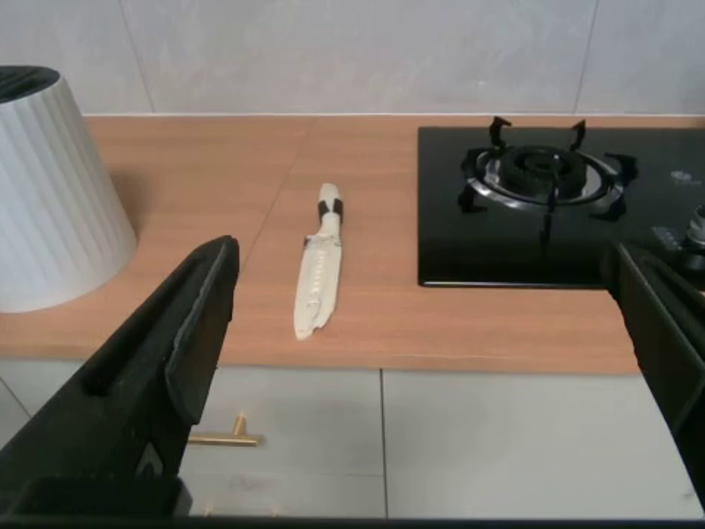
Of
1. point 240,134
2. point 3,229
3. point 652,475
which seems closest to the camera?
point 3,229

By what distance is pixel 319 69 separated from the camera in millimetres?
886

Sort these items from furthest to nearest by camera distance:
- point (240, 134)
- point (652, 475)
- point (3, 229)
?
1. point (240, 134)
2. point (652, 475)
3. point (3, 229)

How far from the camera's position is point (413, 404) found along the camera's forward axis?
19.68 inches

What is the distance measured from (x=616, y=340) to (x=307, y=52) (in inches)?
28.00

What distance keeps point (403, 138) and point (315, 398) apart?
18.04 inches

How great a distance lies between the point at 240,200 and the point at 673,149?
2.145 feet

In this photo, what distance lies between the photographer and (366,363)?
1.436 ft

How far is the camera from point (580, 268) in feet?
1.618

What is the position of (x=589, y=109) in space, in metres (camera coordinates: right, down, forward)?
(0.457, -0.300, 0.887)

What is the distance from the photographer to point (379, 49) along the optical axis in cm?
85.2

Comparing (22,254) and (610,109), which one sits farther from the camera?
(610,109)

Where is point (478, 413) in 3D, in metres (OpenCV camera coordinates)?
(0.135, 0.160, 0.506)

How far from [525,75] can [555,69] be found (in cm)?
5.6

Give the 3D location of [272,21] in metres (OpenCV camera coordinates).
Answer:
(-0.138, -0.423, 0.838)

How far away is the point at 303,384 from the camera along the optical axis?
48.6 centimetres

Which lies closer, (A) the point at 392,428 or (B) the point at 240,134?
(A) the point at 392,428

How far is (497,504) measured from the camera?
2.193ft

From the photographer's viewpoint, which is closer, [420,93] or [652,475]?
[652,475]

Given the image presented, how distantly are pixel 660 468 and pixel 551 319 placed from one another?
1.081 feet

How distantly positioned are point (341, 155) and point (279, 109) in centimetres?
27.2

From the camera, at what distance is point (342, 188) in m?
0.651

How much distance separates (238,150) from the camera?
766mm
